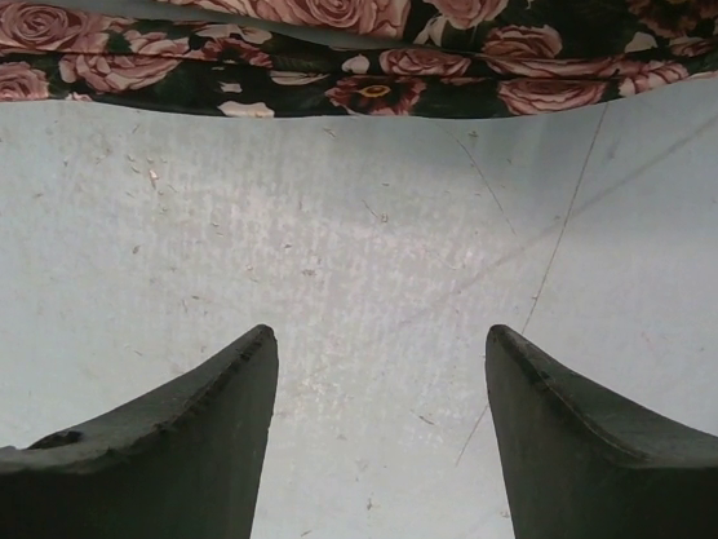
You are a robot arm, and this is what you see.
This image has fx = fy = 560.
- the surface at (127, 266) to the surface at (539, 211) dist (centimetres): 14.1
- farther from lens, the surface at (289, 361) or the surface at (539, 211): surface at (289, 361)
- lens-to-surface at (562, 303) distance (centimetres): 18.0
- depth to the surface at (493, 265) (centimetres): 17.7
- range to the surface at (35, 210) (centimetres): 19.2
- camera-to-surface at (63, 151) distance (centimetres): 18.0
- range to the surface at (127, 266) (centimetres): 19.8
